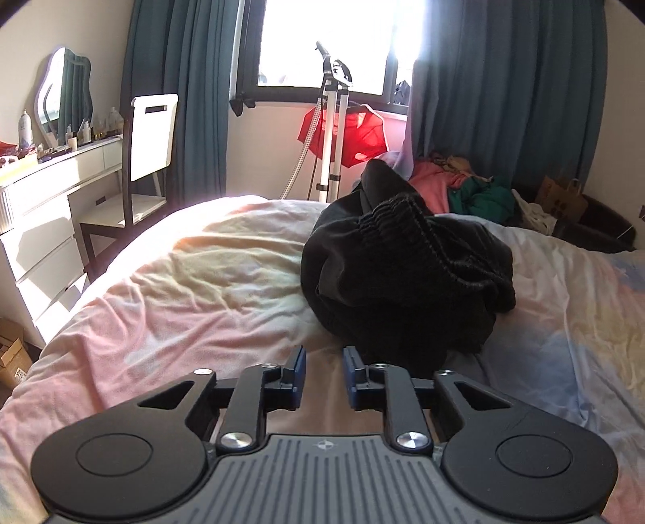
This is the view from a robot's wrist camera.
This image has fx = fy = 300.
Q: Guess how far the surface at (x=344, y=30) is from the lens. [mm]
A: I'd say 1351 millimeters.
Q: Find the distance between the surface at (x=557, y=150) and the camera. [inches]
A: The camera is 55.9 inches from the surface at (x=557, y=150).
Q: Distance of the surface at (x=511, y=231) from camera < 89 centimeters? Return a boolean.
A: True
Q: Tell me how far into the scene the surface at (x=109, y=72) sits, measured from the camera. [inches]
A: The camera is 44.7 inches from the surface at (x=109, y=72).
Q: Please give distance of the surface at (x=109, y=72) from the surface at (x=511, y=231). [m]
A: 2.180 meters or so.
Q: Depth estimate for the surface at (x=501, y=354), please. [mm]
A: Looks like 343 millimeters.
